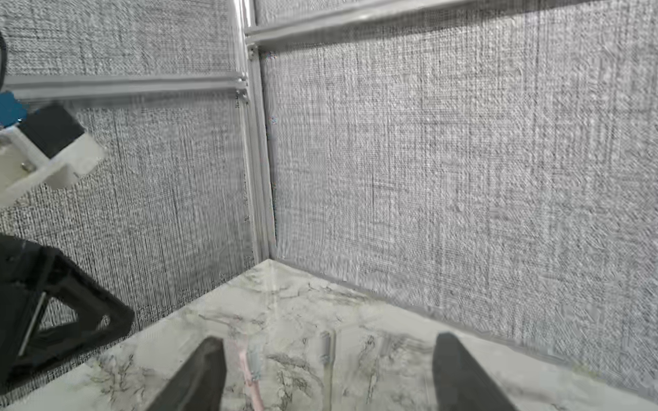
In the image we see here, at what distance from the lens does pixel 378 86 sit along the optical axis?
0.586 metres

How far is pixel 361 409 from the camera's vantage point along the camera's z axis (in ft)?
1.499

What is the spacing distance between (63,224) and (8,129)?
0.420 metres

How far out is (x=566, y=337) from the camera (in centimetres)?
48.7

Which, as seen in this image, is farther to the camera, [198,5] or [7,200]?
[198,5]

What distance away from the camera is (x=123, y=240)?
2.003 feet

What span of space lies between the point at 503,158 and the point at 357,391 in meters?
0.358

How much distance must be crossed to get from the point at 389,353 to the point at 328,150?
0.358 metres

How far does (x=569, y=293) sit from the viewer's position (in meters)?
0.473

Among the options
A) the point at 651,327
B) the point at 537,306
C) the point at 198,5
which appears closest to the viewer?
the point at 651,327

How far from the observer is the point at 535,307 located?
506 mm

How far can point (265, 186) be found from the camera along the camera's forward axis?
795mm

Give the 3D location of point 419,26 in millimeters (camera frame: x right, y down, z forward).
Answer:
(142, -263, 512)

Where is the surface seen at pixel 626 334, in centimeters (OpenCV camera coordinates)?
(36.3, 14.4, 44.1)

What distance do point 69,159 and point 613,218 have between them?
551 millimetres

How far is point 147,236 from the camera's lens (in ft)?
2.096

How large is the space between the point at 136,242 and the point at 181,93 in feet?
0.884

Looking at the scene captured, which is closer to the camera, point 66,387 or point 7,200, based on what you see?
point 7,200

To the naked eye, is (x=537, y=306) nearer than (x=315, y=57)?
Yes

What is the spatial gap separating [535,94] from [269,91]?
0.527m

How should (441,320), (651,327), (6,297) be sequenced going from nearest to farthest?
1. (6,297)
2. (651,327)
3. (441,320)

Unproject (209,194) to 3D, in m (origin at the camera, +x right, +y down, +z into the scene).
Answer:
(-0.251, -0.026, 0.722)

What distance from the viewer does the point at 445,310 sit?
59.9cm
